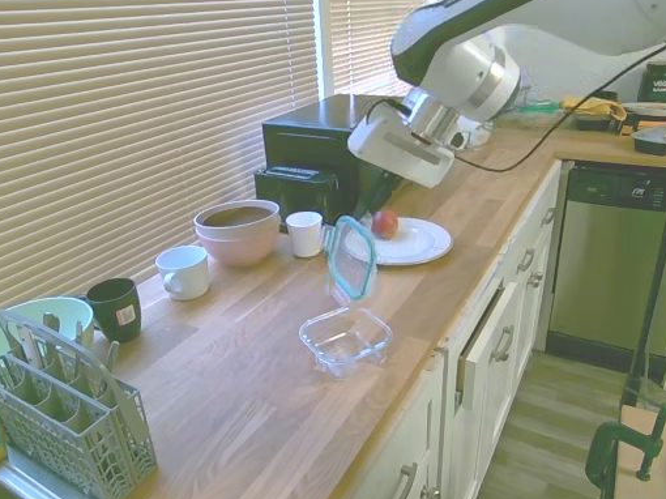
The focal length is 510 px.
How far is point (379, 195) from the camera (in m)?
0.835
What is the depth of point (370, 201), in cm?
83.6
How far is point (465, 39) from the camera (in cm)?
58.2
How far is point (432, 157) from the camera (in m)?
0.836
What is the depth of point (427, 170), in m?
0.845
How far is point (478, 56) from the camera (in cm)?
63.7
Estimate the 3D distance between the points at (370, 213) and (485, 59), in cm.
30.2
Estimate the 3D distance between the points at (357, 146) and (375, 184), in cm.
9.4
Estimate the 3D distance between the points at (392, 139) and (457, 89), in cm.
14.1
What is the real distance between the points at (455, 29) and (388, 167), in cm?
26.0
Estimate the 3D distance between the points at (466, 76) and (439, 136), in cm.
14.1
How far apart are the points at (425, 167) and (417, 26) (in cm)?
26.0
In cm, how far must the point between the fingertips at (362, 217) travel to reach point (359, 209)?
1.5
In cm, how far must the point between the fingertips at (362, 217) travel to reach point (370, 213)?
1.8
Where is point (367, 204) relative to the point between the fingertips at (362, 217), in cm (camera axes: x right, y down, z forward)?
0.7, -2.0, -2.2
